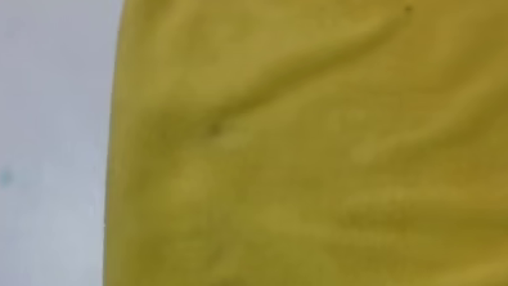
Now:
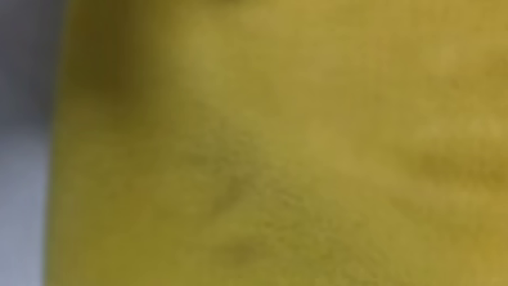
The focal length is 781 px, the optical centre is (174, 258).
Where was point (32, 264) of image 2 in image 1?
out of view
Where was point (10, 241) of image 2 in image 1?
out of view
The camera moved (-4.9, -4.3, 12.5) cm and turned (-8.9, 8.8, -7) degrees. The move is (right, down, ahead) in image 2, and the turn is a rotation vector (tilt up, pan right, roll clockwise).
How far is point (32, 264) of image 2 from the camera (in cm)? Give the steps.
Same point in image 1: out of view, so can't triangulate
Depth: about 19.8 cm
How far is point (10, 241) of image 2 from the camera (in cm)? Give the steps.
Same point in image 1: out of view, so can't triangulate
Depth: about 19.8 cm
